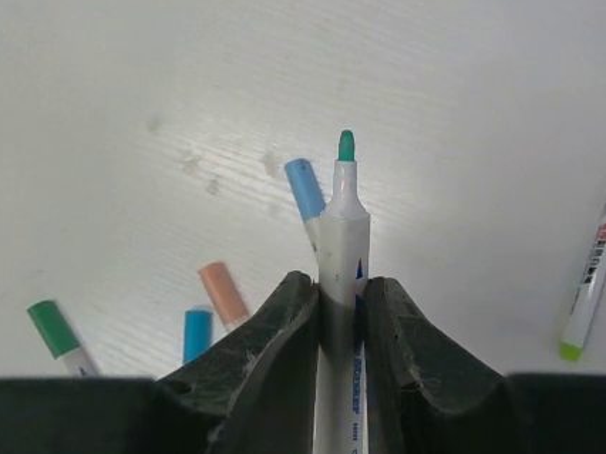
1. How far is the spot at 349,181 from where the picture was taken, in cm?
Its depth is about 14.7 centimetres.
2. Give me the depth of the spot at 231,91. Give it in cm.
The depth is 29.1 centimetres.
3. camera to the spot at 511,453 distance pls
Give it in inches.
About 1.2 inches.
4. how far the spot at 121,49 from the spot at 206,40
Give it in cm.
It comes to 4.7 centimetres.
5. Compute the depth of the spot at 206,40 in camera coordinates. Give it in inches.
Estimated at 11.6 inches.
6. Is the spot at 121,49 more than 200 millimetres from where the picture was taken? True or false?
true
